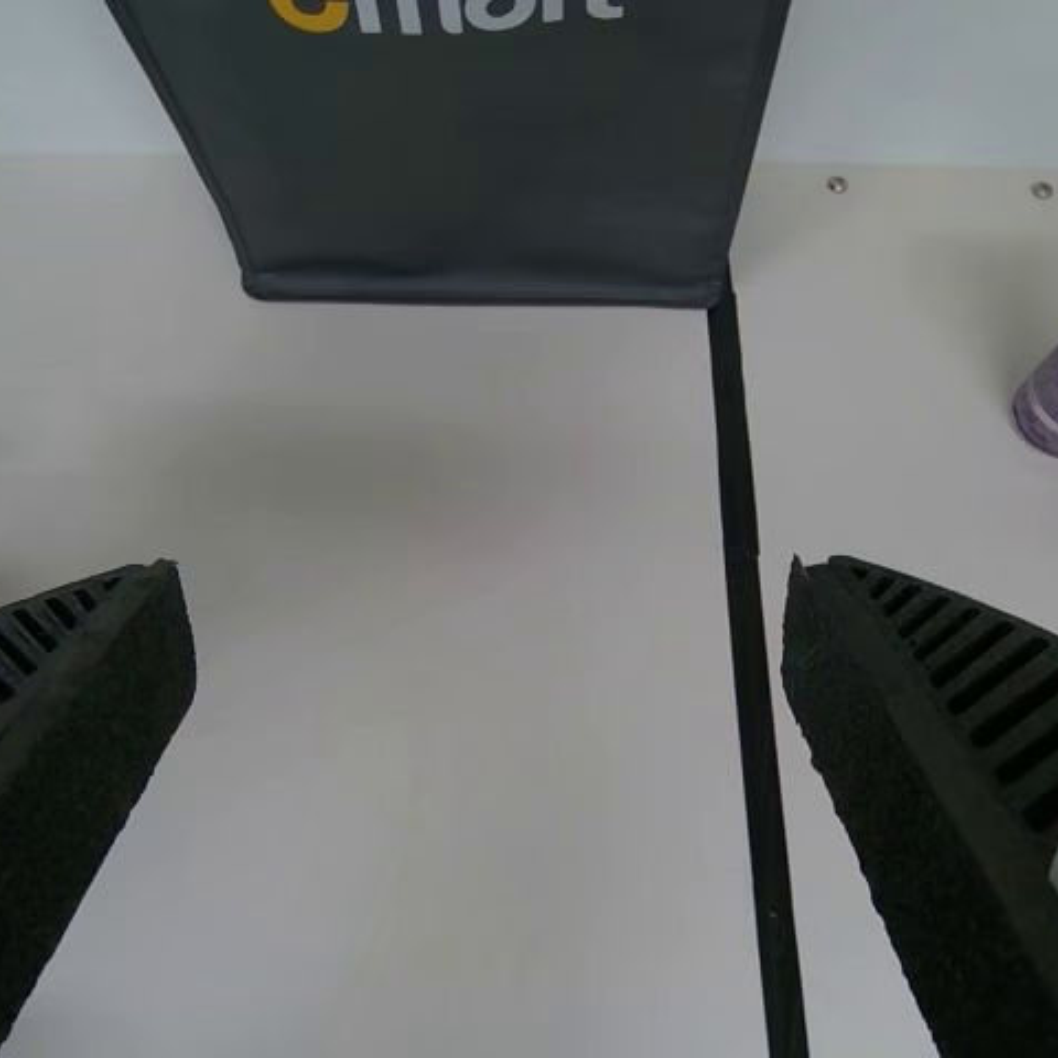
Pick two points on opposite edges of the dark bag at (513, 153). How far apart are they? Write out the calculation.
Actual size ~ 28.8 cm
Opposite edges: (192, 153), (750, 153)
Size in pixels = 750 - 192 = 558 px
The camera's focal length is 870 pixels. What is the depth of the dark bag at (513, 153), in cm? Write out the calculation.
Distance from the camera = focal length * actual size / size in pixels = 870 * 28.8 / 558 = 44.9 cm
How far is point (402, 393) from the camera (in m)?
0.513
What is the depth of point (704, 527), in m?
0.480
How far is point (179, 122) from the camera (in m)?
0.429
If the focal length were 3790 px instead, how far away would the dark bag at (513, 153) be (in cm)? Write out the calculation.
Distance from the camera = focal length * actual size / size in pixels = 3790 * 28.8 / 558 = 195.6 cm
